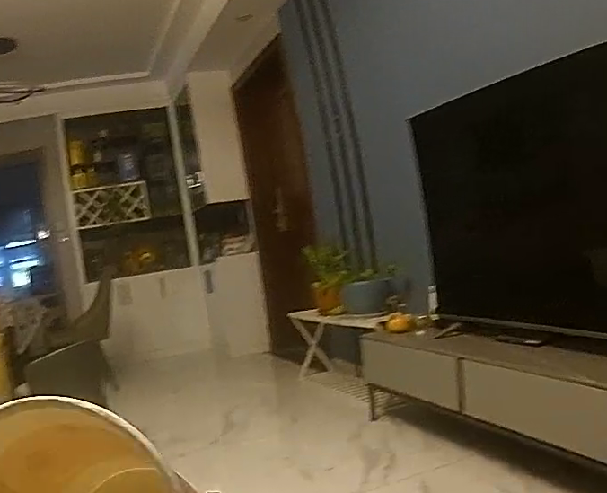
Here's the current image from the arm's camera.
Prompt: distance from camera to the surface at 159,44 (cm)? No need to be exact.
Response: around 428 cm

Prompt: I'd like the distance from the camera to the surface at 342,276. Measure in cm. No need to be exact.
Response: around 283 cm

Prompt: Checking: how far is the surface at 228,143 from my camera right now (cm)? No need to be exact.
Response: around 465 cm

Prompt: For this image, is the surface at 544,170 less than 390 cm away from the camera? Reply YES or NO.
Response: YES

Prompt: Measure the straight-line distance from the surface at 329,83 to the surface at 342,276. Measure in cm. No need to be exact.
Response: around 115 cm

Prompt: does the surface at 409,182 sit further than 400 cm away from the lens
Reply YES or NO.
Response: NO

